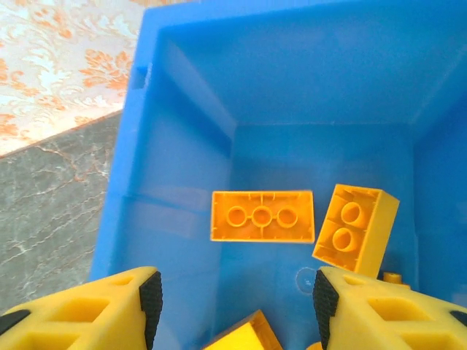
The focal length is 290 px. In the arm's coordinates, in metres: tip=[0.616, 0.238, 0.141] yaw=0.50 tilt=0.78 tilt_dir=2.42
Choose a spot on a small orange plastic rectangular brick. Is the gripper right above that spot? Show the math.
Small orange plastic rectangular brick: at (278, 216)
Going straight down, the gripper lands at: (288, 265)
Error right in the image ≈ 0.000 m
Error up in the image ≈ 0.029 m
Image right, in the arm's axes = (cos(yaw), sin(yaw)) = (cos(0.50), sin(0.50)) = (0.878, 0.479)
Image up, in the arm's axes = (-sin(yaw), cos(yaw)) = (-0.479, 0.878)
Move = error right * image right + error up * image up = 0.000 * (0.878, 0.479) + 0.029 * (-0.479, 0.878) = (-0.014, 0.025) m
Target = tip + move = (0.616, 0.238) + (-0.014, 0.025) = (0.602, 0.263) m
Distance to move = sqrt((-0.014)^2 + 0.025^2) = 0.029 m
Lined up (within 0.02 m)? 0.029 >= 0.02, so no
